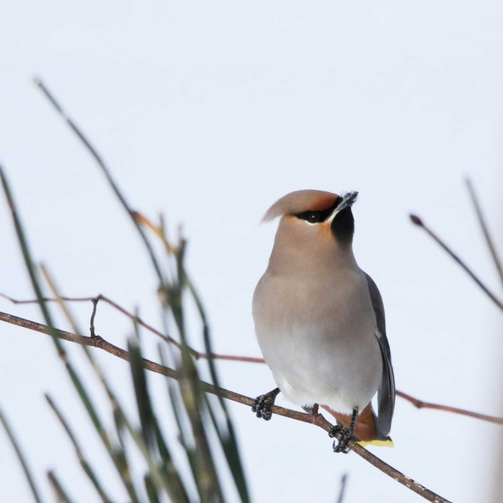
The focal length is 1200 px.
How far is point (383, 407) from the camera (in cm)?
67.5
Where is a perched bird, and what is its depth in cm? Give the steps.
Position in the image: (324, 321)
Endpoints: (296, 192), (346, 452)
Span in pixels = sqrt((346 - 296)**2 + (452 - 192)**2) = 265 px
Actual span ~ 13.3 cm
Depth = focal length * actual span / span in pixels = 1200 * 13.3 / 265 = 60.2 cm
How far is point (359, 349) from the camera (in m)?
0.614
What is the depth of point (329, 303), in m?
0.594
